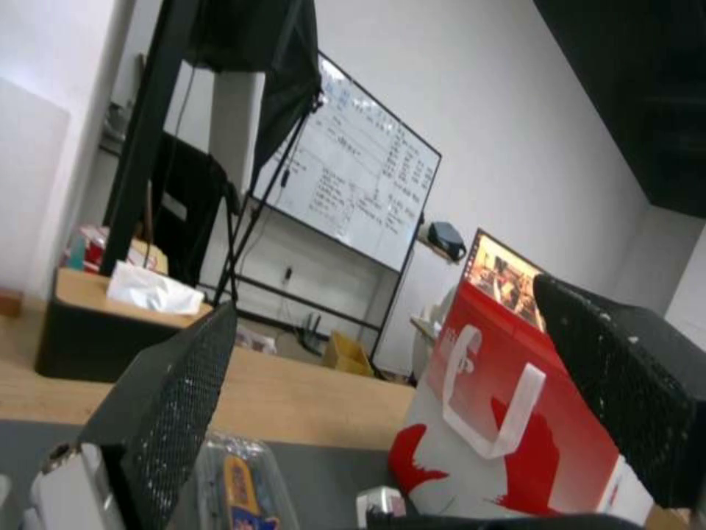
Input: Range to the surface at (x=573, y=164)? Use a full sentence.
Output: The camera sees the surface at (x=573, y=164) at a depth of 4.34 m.
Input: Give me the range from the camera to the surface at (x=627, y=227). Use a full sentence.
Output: From where the picture was taken, the surface at (x=627, y=227) is about 5.35 m away.
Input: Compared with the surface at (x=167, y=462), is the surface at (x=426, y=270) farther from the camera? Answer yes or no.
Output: yes
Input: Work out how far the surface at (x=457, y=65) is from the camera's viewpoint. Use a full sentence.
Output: The photo places the surface at (x=457, y=65) at a depth of 3.16 m.
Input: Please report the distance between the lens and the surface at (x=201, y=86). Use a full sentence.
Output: The distance between the lens and the surface at (x=201, y=86) is 2.15 m.
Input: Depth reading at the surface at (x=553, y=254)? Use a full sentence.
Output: Looking through the camera, the surface at (x=553, y=254) is about 4.57 m away.
